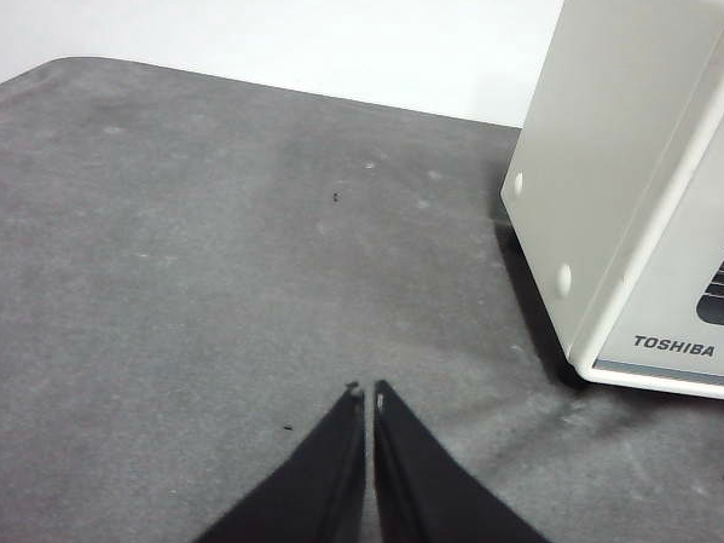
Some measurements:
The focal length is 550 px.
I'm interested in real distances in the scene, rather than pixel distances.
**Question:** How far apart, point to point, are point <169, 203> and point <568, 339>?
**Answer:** A string stretched from point <169, 203> to point <568, 339> would measure 11.5 inches.

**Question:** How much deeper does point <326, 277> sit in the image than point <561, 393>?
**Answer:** Measured from the camera, point <326, 277> sits behind point <561, 393> by 2.4 inches.

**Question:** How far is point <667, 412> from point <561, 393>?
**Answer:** A string stretched from point <667, 412> to point <561, 393> would measure 2.3 inches.

